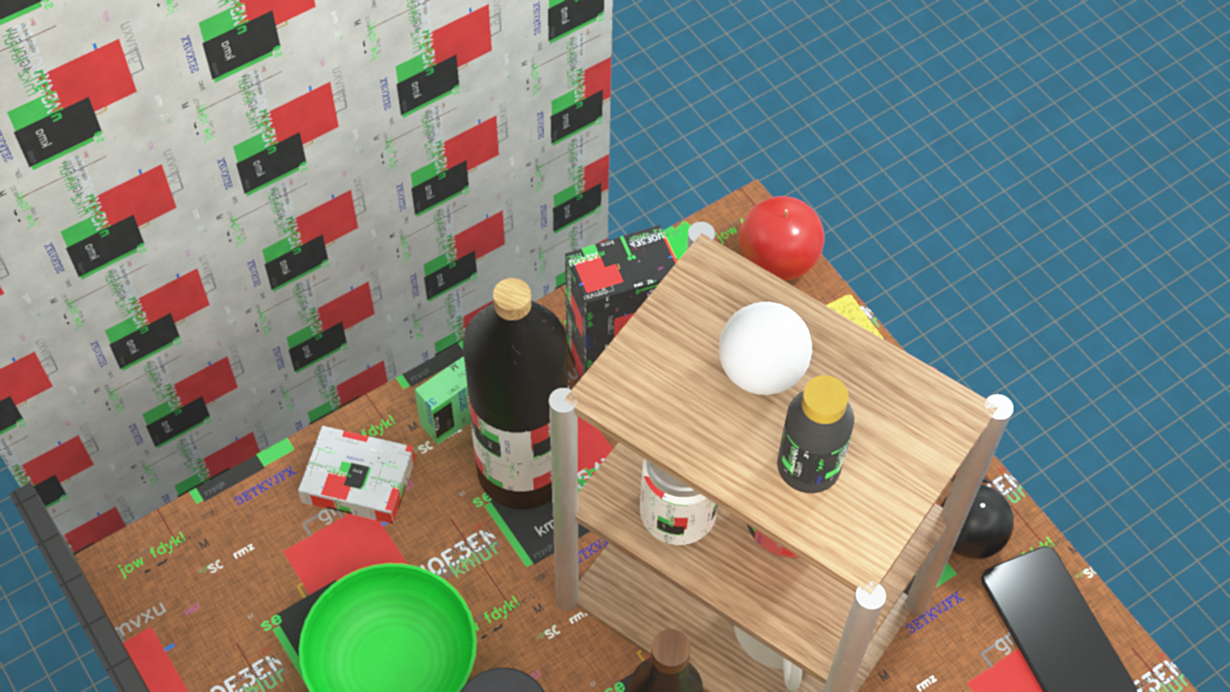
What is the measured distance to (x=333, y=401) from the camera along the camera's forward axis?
232.4 cm

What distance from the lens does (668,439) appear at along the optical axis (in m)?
1.29

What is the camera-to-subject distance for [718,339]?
52.66 inches

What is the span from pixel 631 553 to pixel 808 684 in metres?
0.25

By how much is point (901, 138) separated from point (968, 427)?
150.0 centimetres

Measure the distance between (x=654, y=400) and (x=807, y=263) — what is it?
50.5 centimetres

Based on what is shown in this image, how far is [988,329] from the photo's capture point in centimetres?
257.6

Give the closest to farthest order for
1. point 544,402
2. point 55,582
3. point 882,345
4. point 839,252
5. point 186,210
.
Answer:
1. point 882,345
2. point 544,402
3. point 186,210
4. point 55,582
5. point 839,252

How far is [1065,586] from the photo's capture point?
1.65 meters

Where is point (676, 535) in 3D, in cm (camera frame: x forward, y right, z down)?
(143.4, 4.9, 15.1)

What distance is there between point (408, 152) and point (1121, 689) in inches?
37.31

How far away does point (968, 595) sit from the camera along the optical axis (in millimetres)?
1648

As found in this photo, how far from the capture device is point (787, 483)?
4.190 ft

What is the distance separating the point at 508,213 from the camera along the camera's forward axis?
2225mm

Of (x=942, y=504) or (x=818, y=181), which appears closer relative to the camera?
(x=942, y=504)

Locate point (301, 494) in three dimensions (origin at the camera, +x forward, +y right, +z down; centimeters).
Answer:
(166.8, -29.1, 13.8)

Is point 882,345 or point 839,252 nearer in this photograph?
point 882,345

